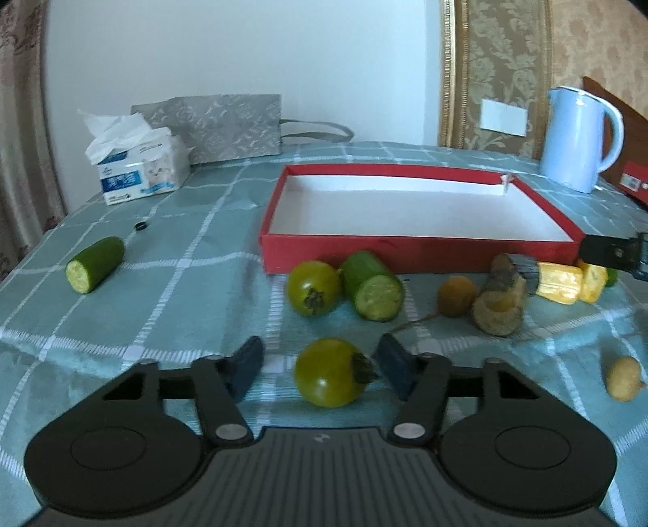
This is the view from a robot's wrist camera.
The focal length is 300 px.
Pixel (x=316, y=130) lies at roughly 63 cm from the camera.
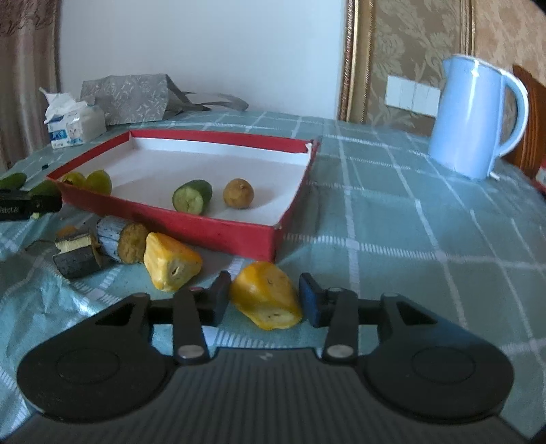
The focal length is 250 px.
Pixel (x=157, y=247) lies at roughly 16 cm from the camera.
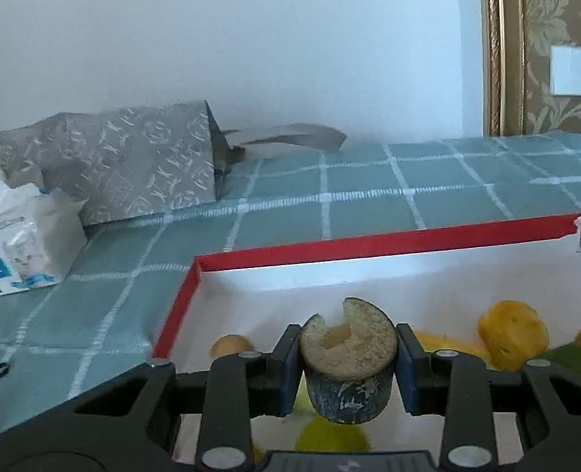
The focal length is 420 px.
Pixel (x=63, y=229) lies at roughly 40 cm from the camera.
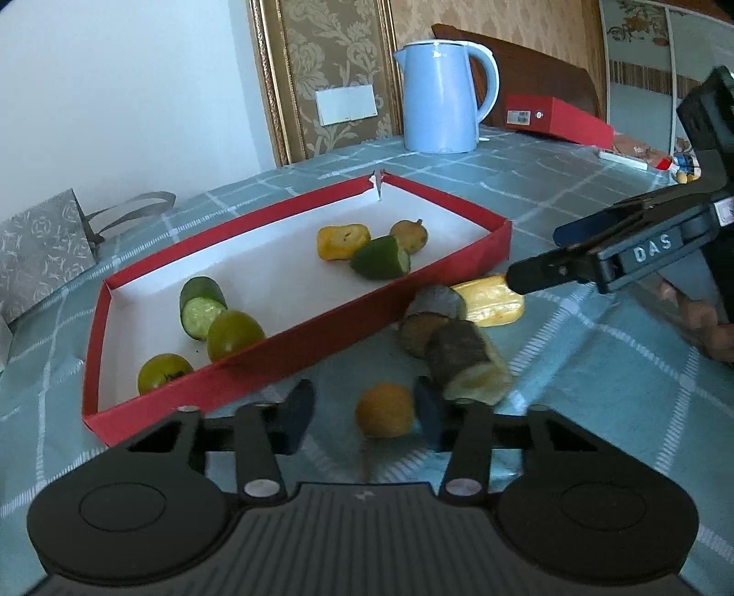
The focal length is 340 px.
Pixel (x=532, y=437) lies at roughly 8 cm from the camera.
